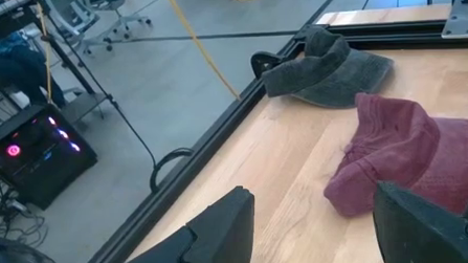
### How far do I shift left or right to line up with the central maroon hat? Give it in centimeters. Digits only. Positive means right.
16

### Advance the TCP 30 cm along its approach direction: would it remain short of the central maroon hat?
no

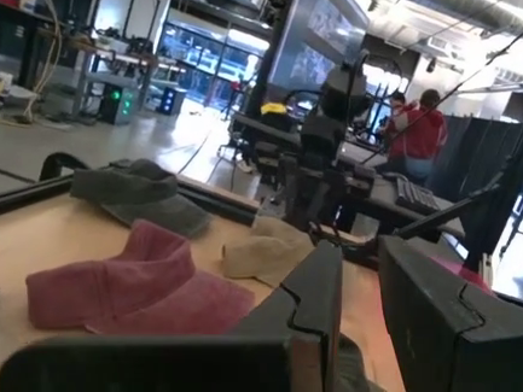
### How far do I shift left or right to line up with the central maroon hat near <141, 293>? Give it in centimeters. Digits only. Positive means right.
-18

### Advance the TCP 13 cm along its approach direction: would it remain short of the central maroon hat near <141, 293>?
yes

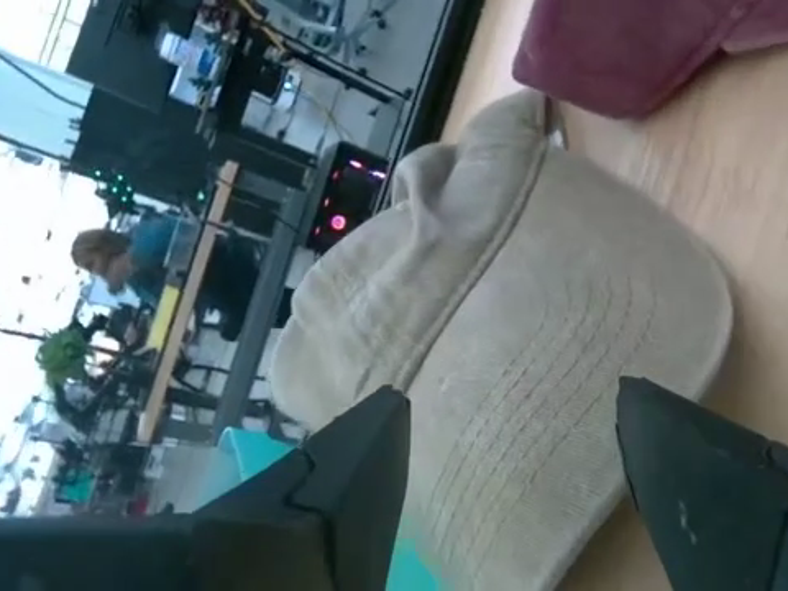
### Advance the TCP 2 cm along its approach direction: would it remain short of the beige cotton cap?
yes

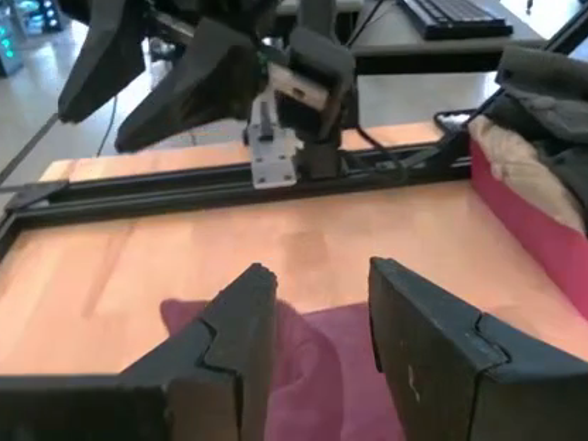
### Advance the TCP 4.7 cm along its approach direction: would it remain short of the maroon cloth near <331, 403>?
yes

